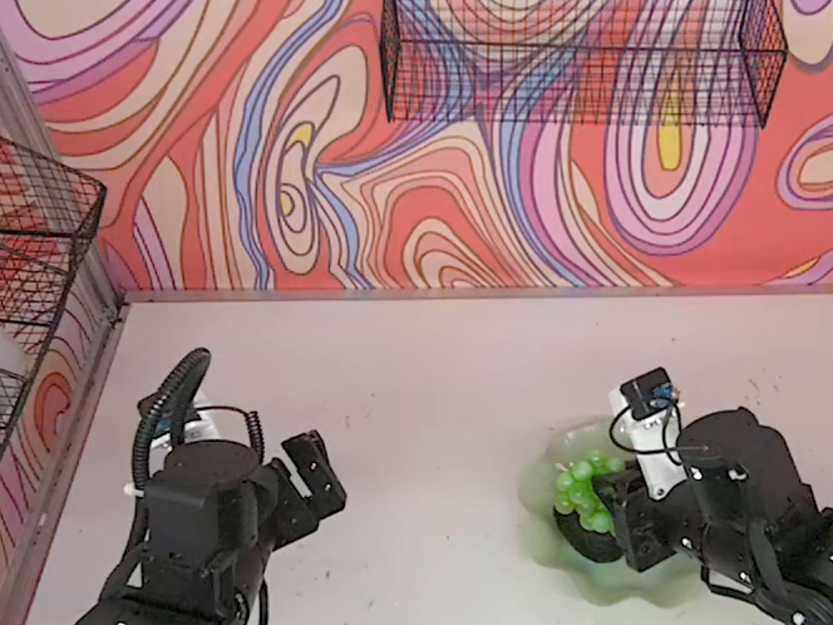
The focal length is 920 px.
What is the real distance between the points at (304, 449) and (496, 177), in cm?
56.6
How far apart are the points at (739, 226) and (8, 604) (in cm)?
98.1
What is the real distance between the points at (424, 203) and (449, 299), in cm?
15.8
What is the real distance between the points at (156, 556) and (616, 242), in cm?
81.6
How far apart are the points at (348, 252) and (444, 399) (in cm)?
25.2
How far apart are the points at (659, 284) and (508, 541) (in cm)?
47.3
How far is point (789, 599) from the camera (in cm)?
57.1
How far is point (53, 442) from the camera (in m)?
1.135
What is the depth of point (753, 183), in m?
1.156
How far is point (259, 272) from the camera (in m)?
1.249
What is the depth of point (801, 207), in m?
1.194
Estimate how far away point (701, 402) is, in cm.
113.5
